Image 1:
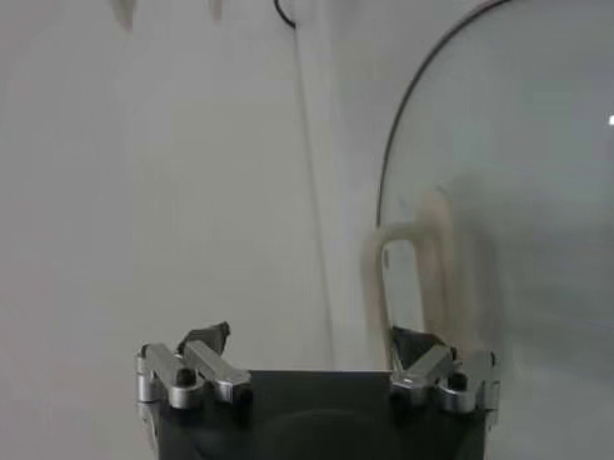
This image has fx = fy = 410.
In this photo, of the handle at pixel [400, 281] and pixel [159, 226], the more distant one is pixel [159, 226].
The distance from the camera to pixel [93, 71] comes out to forty-nine centimetres.
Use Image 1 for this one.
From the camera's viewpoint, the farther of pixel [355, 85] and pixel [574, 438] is pixel [355, 85].
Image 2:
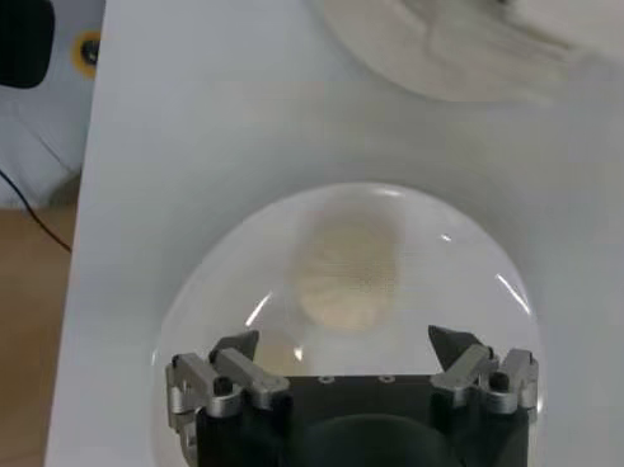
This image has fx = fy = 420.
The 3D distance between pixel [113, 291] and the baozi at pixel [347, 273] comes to seventeen centimetres.
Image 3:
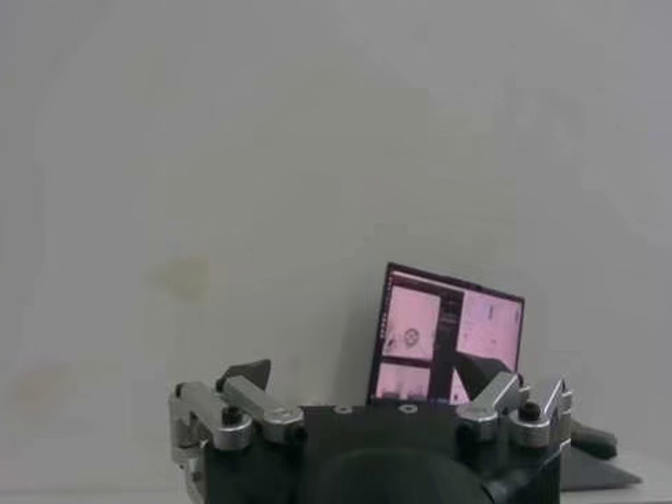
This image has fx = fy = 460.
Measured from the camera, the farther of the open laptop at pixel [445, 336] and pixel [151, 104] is the open laptop at pixel [445, 336].
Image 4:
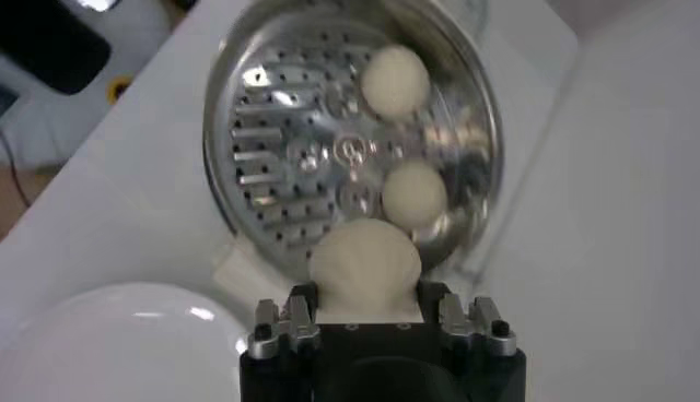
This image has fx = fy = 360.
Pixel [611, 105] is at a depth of fifty-five centimetres.
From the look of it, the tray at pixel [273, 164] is thirty-six centimetres from the camera.
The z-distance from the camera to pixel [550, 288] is sixty-five centimetres.
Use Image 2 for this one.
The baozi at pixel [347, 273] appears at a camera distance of thirty-three centimetres.
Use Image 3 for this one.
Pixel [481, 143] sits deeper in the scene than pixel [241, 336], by twenty-two centimetres.
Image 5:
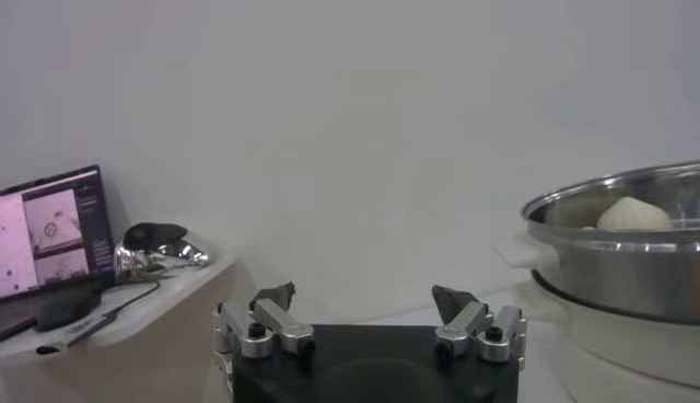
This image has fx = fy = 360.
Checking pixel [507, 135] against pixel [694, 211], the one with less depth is pixel [694, 211].
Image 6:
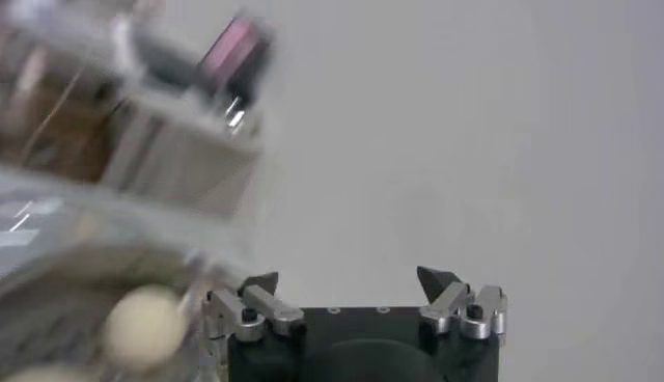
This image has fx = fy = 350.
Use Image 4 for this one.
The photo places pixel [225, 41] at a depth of twenty-eight centimetres.
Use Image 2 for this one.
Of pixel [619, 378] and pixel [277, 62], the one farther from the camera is pixel [619, 378].
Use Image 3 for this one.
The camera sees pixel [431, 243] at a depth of eighty-nine centimetres.
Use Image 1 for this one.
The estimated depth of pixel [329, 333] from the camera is fifty-one centimetres.
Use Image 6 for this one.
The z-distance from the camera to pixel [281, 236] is seventy-six centimetres.
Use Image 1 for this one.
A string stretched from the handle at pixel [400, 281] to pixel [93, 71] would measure forty-three centimetres.
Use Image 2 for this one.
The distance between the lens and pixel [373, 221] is thirty-two centimetres.
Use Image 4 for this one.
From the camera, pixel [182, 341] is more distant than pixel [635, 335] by ten centimetres.
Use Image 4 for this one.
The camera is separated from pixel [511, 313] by sixty-three centimetres.
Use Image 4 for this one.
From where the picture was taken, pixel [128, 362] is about forty-three centimetres away.
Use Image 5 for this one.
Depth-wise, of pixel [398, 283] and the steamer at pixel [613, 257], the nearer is the steamer at pixel [613, 257].
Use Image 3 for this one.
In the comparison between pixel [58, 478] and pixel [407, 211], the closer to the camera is pixel [58, 478].
